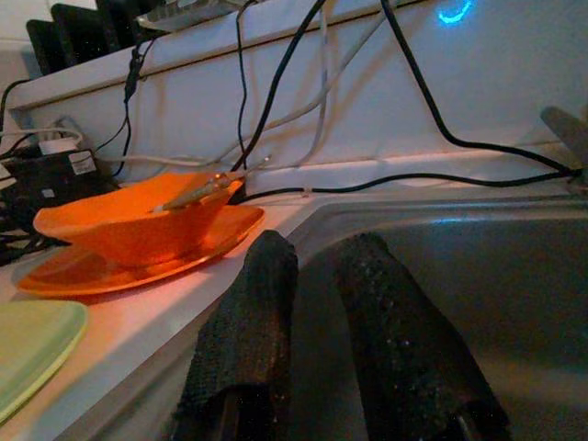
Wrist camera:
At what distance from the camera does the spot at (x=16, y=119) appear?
707 millimeters
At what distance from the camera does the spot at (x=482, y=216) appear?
335 millimeters
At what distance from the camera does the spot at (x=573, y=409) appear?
327 millimeters
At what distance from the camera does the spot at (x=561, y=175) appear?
361 millimeters
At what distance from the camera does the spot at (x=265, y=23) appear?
432 millimeters
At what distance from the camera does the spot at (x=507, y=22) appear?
352 millimeters
